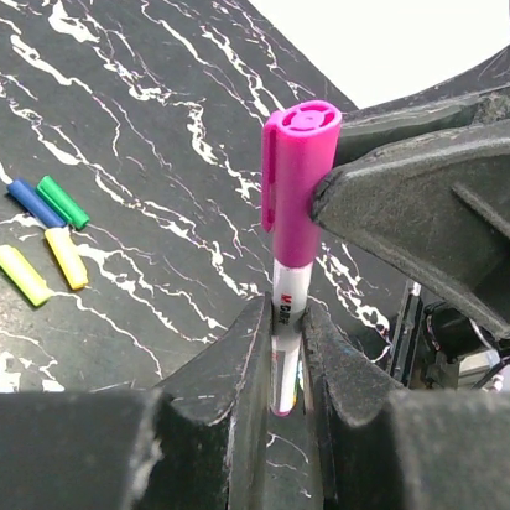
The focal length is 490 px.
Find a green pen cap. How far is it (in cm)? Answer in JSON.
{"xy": [51, 193], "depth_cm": 32.5}
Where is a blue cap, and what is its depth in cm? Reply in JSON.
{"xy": [19, 190], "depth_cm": 31.4}
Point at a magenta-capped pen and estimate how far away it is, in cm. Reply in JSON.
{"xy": [302, 134], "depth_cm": 9.2}
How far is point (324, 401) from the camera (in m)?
0.079
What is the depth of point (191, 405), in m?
0.072
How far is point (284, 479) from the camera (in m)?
0.356
